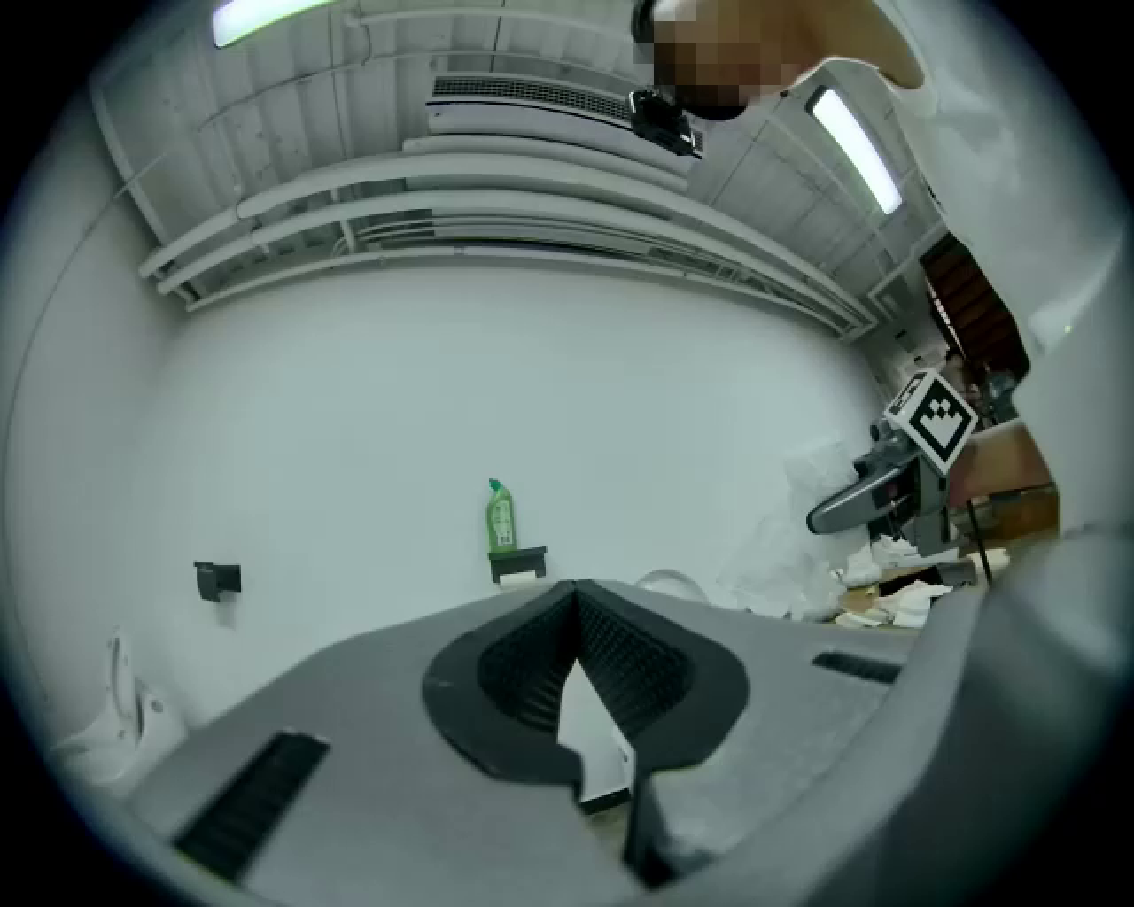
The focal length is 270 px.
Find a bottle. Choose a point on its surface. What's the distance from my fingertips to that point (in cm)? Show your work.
Where the fingertips would meet: pixel (588, 574), depth: about 11.0 cm
Bottle: pixel (502, 514), depth: about 80.3 cm
Ahead = object depth - fingertip depth = 80.3 - 11.0 = 69.3 cm
Right of the fingertips: about -21.7 cm
Down from the fingertips: about 14.1 cm
Total distance = sqrt(ahead^2 + right^2 + down^2) = sqrt(69.3^2 + (-21.7)^2 + 14.1^2) = 74.0 cm
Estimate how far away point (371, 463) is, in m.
0.793
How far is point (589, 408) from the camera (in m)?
1.047
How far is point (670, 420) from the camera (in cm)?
112.4
